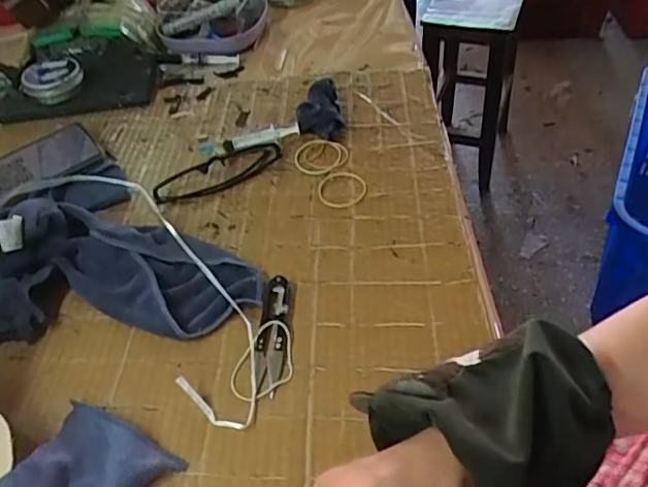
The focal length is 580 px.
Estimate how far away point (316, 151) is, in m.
0.60
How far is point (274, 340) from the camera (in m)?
0.45
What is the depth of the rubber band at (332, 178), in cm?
56.7
